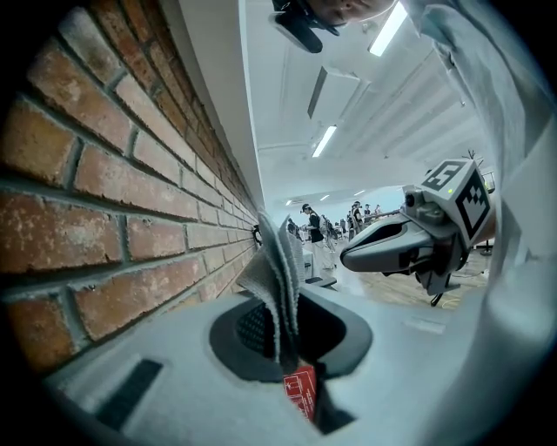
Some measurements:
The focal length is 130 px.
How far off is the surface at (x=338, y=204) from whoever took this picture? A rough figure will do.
476 centimeters
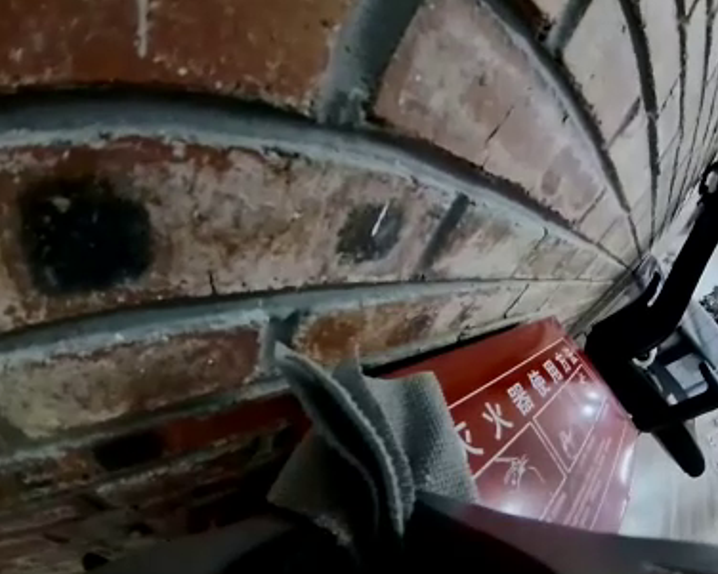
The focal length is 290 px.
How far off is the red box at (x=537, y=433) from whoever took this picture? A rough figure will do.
16 centimeters
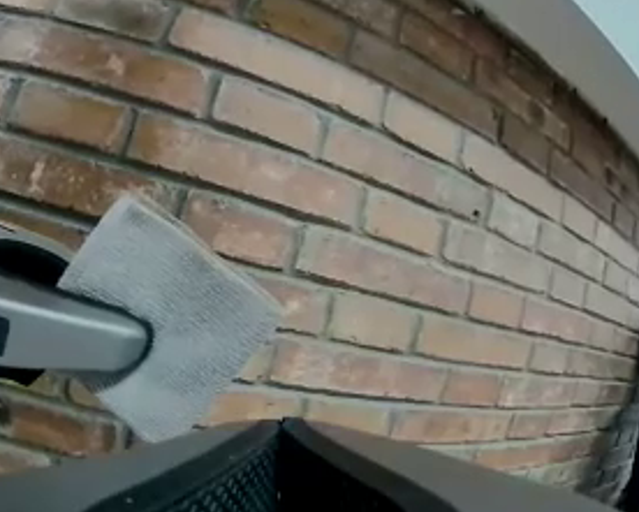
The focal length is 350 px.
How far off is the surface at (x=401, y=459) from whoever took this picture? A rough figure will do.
8 centimeters
